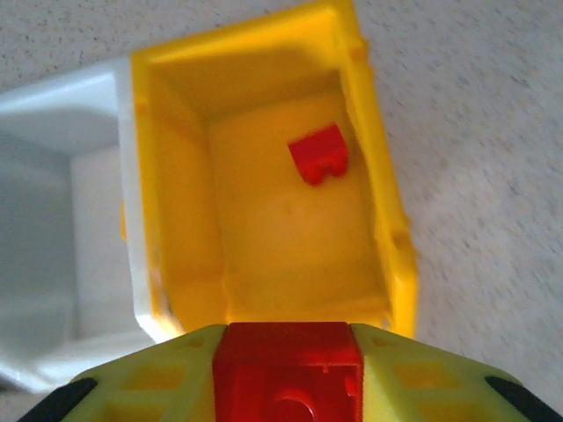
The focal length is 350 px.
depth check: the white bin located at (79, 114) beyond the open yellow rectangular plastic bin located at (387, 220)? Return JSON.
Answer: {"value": true}
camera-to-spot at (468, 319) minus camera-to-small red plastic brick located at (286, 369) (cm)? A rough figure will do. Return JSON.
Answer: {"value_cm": 13}
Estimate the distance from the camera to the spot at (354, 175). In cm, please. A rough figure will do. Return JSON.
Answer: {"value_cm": 23}
